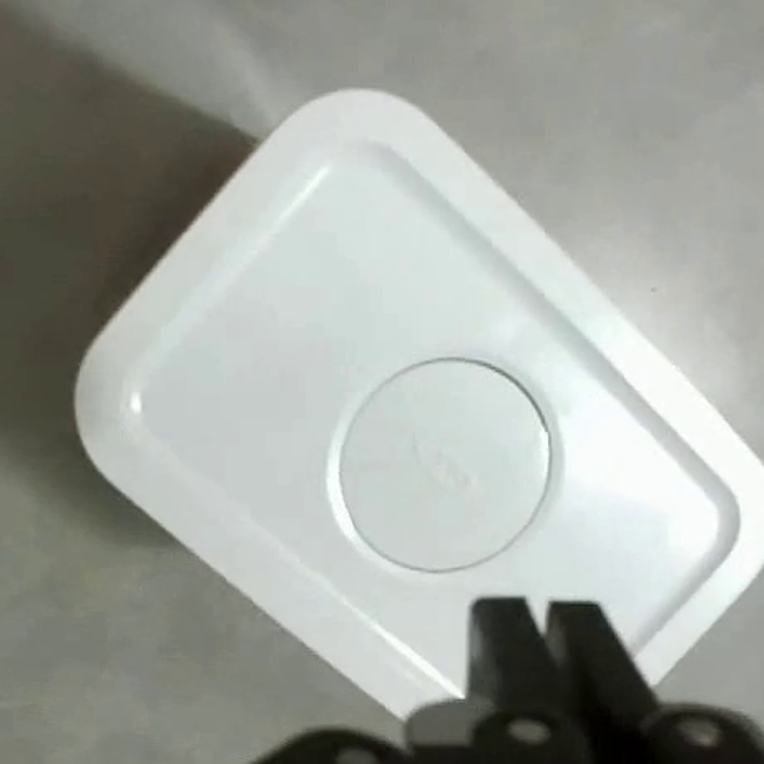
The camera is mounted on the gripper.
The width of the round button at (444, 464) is 49 millimetres.
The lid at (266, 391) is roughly 106 millimetres across.
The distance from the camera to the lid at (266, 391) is 269 millimetres.
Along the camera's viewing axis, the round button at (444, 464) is 279 millimetres out.
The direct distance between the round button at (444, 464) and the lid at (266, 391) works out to 44 millimetres.
